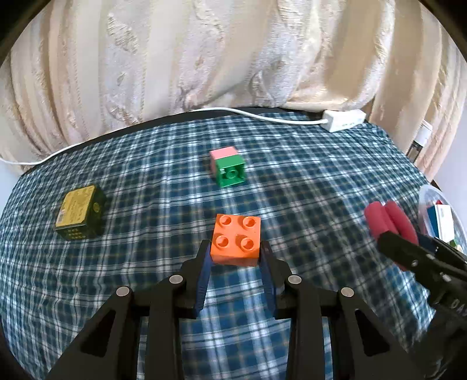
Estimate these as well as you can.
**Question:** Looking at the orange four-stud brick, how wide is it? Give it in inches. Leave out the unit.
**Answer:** 1.2

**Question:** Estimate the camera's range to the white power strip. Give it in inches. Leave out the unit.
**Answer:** 13.3

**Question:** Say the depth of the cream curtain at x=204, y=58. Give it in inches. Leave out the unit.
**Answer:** 10.8

